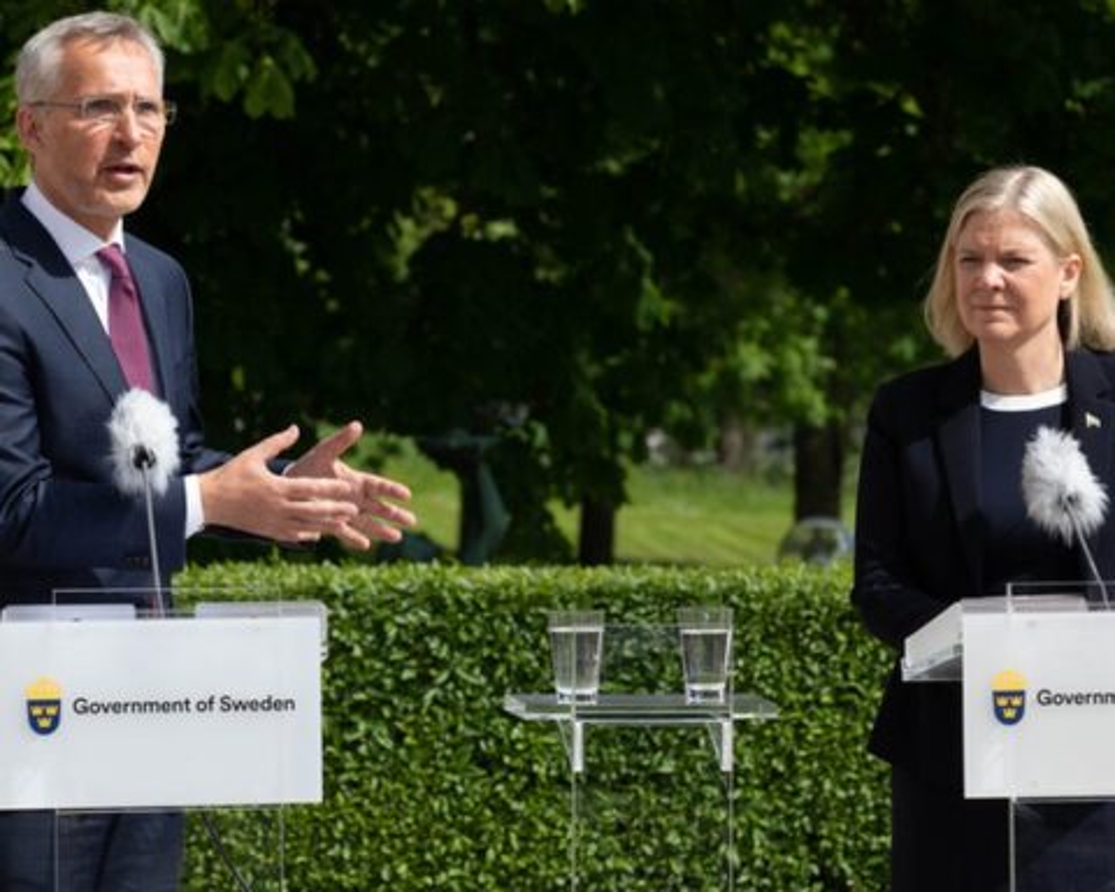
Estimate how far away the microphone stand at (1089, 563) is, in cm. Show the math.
Opposite edges: (1068, 507), (1108, 606)
Physical size across the line of sight ≈ 19.8 cm
Size in the image = √((1108 − 1068)² + (606 − 507)²) = 107 px
Focal length ≈ 5010 px
Depth = focal length × physical size / size in the image = 5010 × 19.8 / 107 = 927.1 cm
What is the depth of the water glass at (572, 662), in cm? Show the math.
Opposite edges: (576, 610), (576, 703)
Physical size across the line of sight ≈ 21.7 cm
Size in the image = 703 − 610 = 93 px
Depth = focal length × physical size / size in the image = 5010 × 21.7 / 93 = 1169.0 cm
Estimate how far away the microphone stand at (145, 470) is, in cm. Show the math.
Opposite edges: (144, 446), (156, 615)
Physical size across the line of sight ≈ 28.8 cm
Size in the image = √((156 − 144)² + (615 − 446)²) = 169 px
Depth = focal length × physical size / size in the image = 5010 × 28.8 / 169 = 853.8 cm
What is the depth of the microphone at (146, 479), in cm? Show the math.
Opposite edges: (139, 387), (158, 615)
Physical size across the line of sight ≈ 39.0 cm
Size in the image = √((158 − 139)² + (615 − 387)²) = 229 px
Depth = focal length × physical size / size in the image = 5010 × 39.0 / 229 = 853.2 cm
